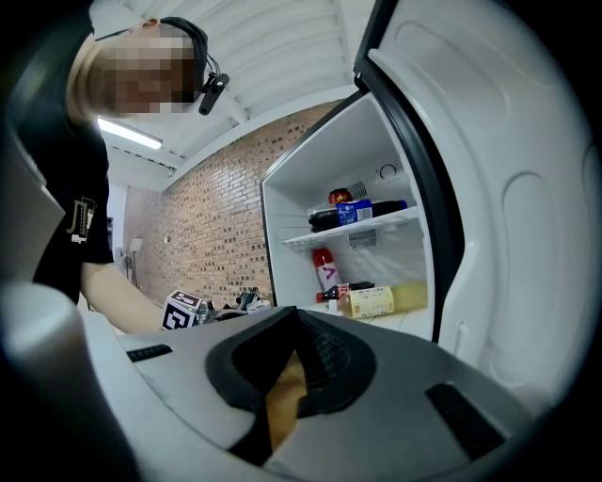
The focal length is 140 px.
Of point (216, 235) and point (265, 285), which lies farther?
point (216, 235)

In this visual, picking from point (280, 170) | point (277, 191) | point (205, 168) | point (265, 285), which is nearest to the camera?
point (280, 170)

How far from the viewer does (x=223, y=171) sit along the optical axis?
67.07 inches

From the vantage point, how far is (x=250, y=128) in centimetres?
158.4

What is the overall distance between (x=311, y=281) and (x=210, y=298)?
198.6 cm

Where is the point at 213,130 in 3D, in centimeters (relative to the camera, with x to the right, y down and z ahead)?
(-137.8, -170.6, 171.3)

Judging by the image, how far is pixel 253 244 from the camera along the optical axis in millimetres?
1497

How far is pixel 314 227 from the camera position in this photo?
0.332m

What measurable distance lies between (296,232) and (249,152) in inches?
63.48

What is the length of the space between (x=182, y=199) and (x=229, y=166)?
124.1 cm

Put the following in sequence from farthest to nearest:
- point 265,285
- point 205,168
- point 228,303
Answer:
point 205,168 > point 228,303 > point 265,285

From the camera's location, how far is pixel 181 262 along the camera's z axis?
6.678 ft

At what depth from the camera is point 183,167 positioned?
6.980ft

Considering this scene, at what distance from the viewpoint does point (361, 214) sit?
306 mm

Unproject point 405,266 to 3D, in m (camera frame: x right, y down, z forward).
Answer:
(0.285, 0.078, 0.333)

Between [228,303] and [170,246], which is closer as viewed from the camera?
[228,303]

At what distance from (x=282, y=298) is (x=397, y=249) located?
37.4cm

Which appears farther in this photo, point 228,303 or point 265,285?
point 228,303

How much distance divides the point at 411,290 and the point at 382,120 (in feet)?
1.231

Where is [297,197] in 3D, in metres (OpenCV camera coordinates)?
(-0.013, -0.154, 0.520)

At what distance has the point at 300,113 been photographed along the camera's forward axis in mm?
1345

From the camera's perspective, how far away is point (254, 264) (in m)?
1.489

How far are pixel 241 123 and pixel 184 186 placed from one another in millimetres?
1490
